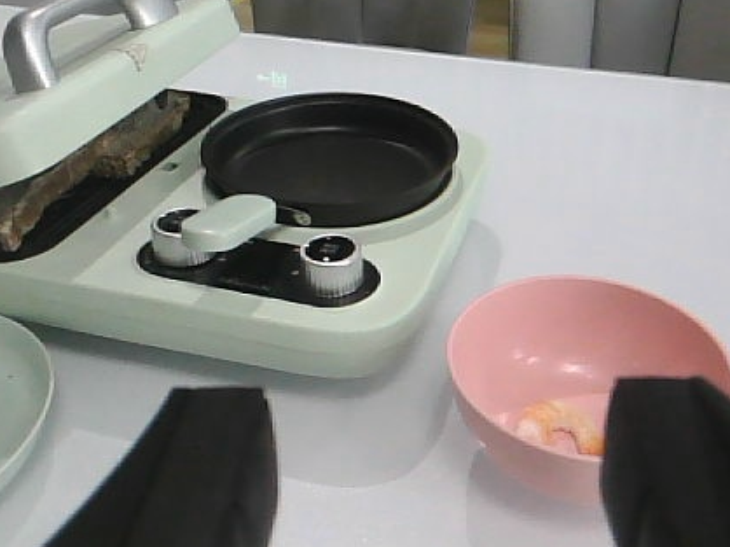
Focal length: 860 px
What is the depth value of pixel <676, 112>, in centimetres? 77.8 centimetres.
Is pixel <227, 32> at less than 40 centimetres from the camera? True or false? False.
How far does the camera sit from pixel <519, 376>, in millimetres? 442 millimetres.
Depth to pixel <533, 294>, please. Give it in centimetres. 44.6 centimetres.
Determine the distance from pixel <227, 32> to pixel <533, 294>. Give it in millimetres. 294 millimetres.
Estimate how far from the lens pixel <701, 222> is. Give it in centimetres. 61.3 centimetres.
